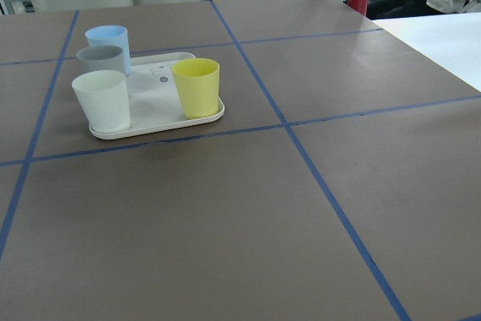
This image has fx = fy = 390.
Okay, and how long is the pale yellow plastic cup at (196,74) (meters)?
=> It measures roughly 0.099 m.
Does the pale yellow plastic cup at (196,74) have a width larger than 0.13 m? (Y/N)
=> N
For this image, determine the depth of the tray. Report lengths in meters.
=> Looks like 0.682 m.
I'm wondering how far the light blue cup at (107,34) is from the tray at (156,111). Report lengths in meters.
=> 0.219 m
